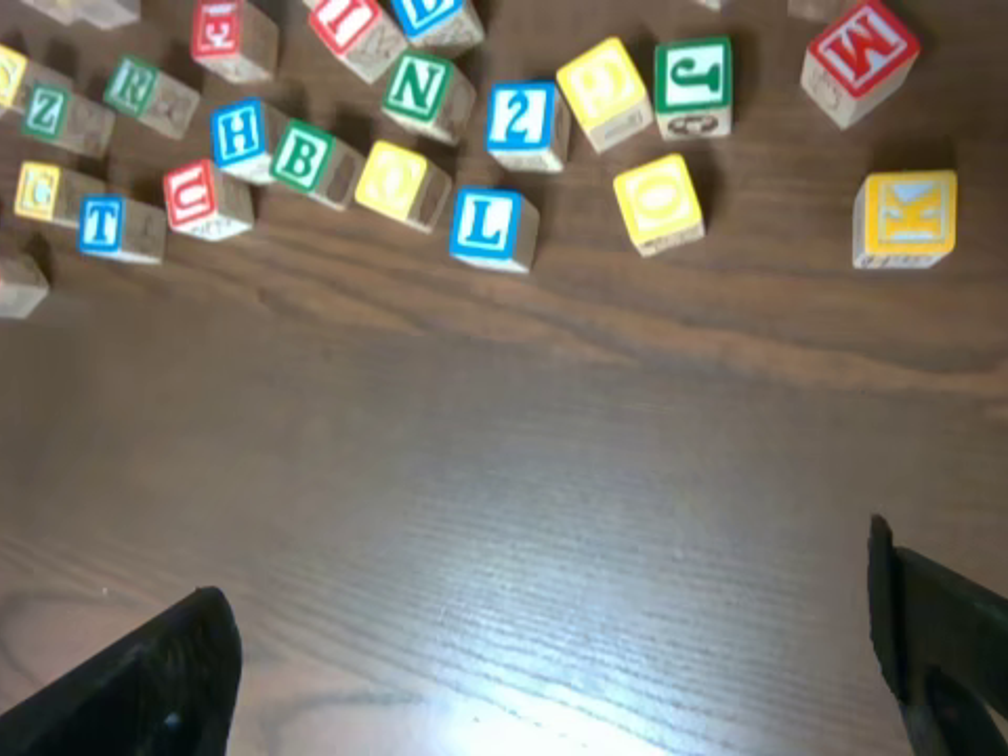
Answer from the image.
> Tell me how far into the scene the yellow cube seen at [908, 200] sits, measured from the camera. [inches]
9.8 in
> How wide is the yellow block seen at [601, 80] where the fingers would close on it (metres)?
0.029 m
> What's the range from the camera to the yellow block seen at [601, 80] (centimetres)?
28.4 cm
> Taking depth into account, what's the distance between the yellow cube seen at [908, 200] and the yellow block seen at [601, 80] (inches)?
5.1 in
